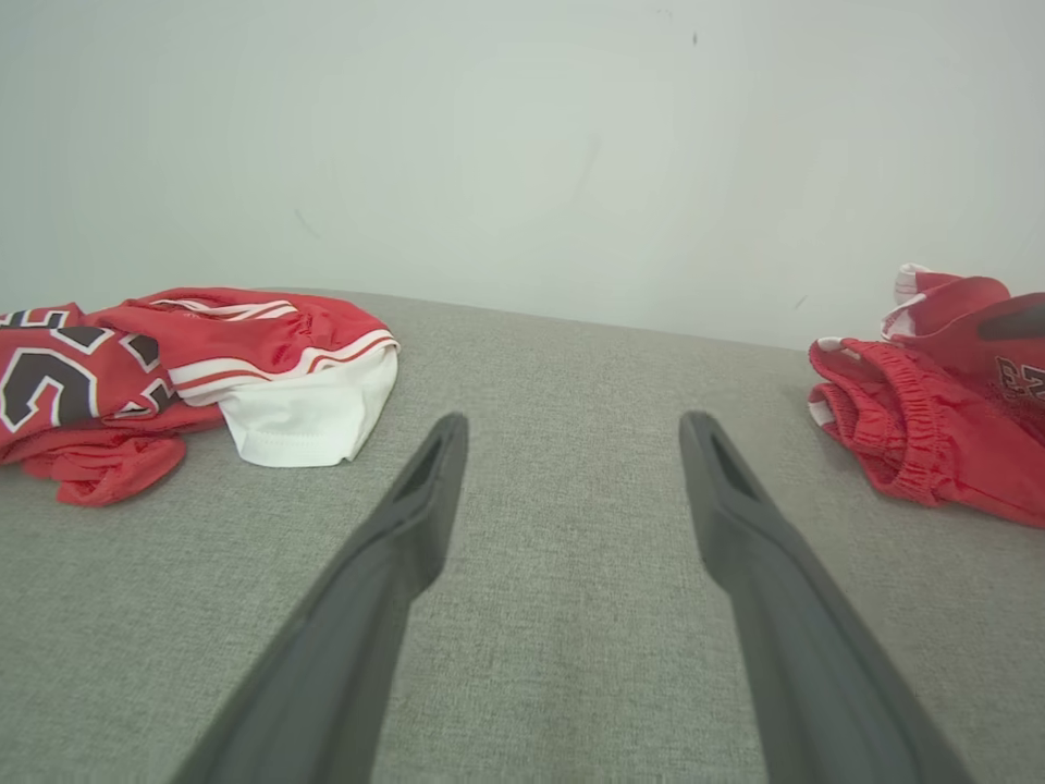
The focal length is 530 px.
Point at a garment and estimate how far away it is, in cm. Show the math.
Pixel: (1019, 428)
Edges: (997, 514), (1039, 294)
Span in pixels = sqrt((1039 - 997)^2 + (514 - 294)^2) = 224 px
True span: about 11.7 cm
Distance = focal length * true span / span in pixels = 530 * 11.7 / 224 = 27.7 cm
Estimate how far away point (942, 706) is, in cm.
20.4
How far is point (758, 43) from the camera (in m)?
0.511
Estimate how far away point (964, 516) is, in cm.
29.0
